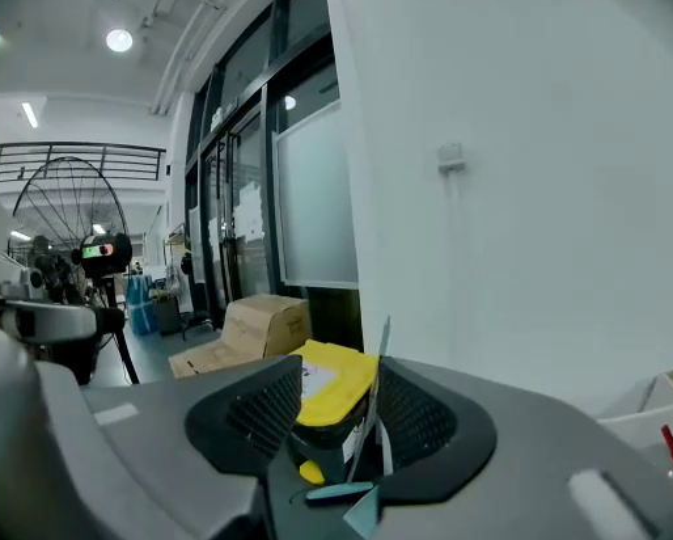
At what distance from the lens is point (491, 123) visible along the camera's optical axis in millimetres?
424

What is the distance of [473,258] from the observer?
535mm

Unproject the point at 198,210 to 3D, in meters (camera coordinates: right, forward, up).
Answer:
(-2.086, 2.557, 0.879)

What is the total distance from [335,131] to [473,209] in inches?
41.48

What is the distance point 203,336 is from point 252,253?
1624 mm

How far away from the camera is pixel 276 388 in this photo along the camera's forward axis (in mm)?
78

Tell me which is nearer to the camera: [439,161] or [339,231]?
[439,161]

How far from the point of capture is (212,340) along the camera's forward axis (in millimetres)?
2300

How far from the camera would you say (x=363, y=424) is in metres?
0.578

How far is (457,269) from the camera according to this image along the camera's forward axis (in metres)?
0.567

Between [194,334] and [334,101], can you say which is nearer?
[334,101]

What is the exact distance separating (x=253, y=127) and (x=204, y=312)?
277.6 cm

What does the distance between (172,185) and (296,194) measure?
3225 millimetres

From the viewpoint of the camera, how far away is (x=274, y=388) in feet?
0.250

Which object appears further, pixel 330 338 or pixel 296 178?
pixel 330 338

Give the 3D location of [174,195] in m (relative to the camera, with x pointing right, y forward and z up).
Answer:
(-2.999, 2.923, 1.336)

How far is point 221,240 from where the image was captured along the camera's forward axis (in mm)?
2072
